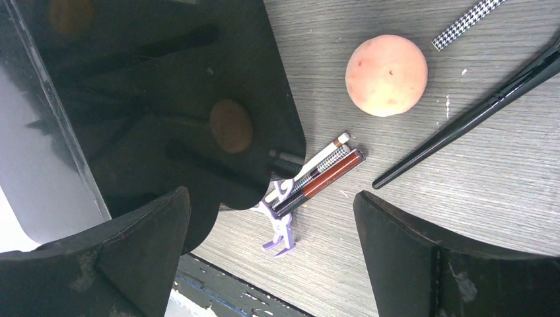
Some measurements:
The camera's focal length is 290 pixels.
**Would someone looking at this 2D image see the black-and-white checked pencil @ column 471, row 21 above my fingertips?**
Yes.

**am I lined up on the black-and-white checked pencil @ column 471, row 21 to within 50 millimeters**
no

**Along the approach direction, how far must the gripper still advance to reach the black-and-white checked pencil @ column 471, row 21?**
About 9.8 centimeters.

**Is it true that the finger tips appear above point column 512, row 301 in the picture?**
Yes.

